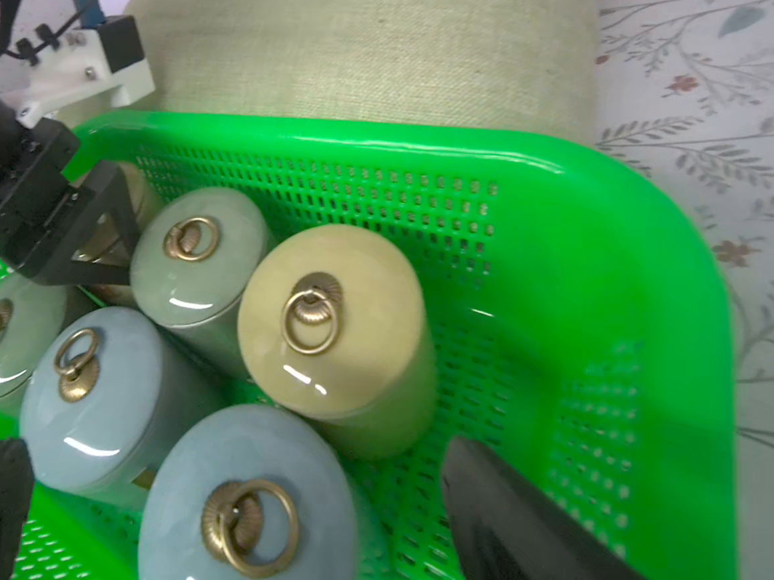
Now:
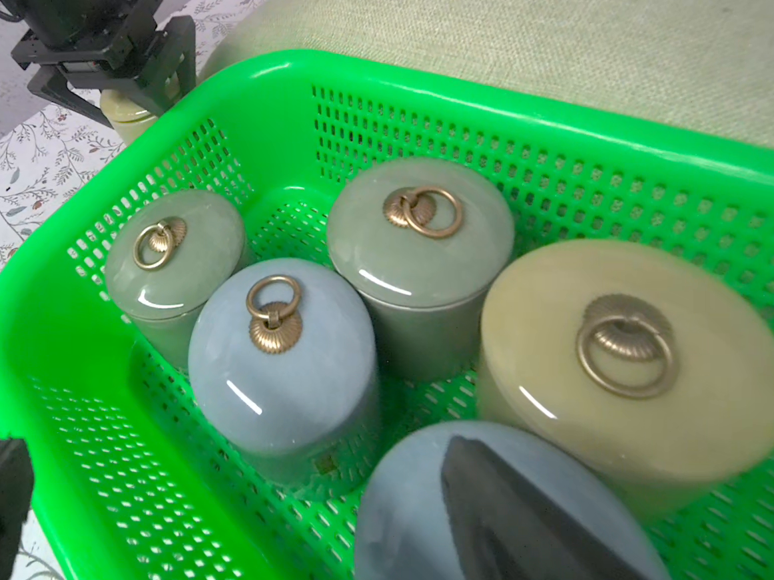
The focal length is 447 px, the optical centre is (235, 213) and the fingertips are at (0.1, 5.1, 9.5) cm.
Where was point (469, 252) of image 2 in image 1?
[226, 264]
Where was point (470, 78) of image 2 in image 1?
[232, 111]
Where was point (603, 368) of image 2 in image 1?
[299, 336]
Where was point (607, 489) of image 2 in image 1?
[311, 431]
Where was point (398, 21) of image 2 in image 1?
[174, 73]
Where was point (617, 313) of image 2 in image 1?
[304, 289]
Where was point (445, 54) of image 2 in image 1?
[212, 94]
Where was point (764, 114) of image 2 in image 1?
[414, 97]
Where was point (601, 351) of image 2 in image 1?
[298, 322]
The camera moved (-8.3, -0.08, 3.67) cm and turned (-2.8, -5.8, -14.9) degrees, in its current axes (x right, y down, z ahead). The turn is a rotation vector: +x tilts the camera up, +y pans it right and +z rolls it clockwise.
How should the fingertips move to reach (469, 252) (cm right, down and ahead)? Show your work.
In image 1: (226, 264)
Lens distortion: small
Without the rotation = (226, 264) rotated by (2.8, 5.8, 14.9) degrees = (261, 244)
Shift in x = 261 - 469 = -208 px
Pixels from centre = 261 - 235 = 26 px
Depth = (focal length × move right - pixels from centre × move ahead) / shift = (447 × (-8.3) - 26 × 3.67) / (-208) = (-3710.1 - 95.42) / (-208) = -3805.52 / (-208) = 18.3 cm
Right of the camera = (x - centre x) × depth / focal length = (469 - 235) × 18.3 / 447 = 9.6 cm
Down from the camera = (y - centre y) × depth / focal length = (252 - 213) × 18.3 / 447 = 1.6 cm
From the fingertips = (right, down, depth) - fingertips = (9.6, 1.6, 18.3) - (0.1, 5.1, 9.5) = (9.5, -3.5, 8.8) cm
Would the fingertips close on that exact spot? no
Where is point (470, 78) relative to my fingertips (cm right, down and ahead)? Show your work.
In image 1: (232, 111)
Lens distortion: small
Without the rotation = (232, 111) rotated by (2.8, 5.8, 14.9) degrees = (307, 96)
Shift in x = 307 - 470 = -163 px
Pixels from centre = 307 - 235 = 72 px
Depth = (focal length × move right - pixels from centre × move ahead) / shift = (447 × (-8.3) - 72 × 3.67) / (-163) = (-3710.1 - 264.24) / (-163) = -3974.34 / (-163) = 24.4 cm
Right of the camera ≈ 12.8 cm
Down from the camera ≈ -6.9 cm
From the fingertips = (right, down, depth) - fingertips = (12.8, -6.9, 24.4) - (0.1, 5.1, 9.5) = (12.7, -12.0, 14.9) cm
Would the fingertips close on that exact spot? no
